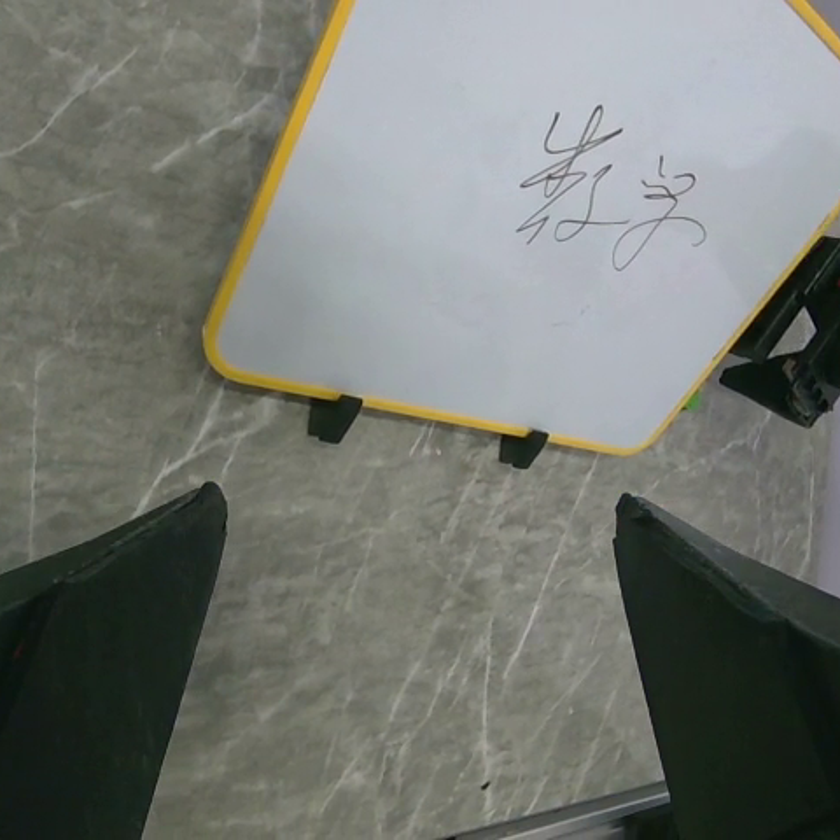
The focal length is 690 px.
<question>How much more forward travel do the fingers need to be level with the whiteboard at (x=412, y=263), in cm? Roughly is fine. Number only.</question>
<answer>19</answer>
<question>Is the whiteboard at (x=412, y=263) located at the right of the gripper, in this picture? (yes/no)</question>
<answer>No.</answer>
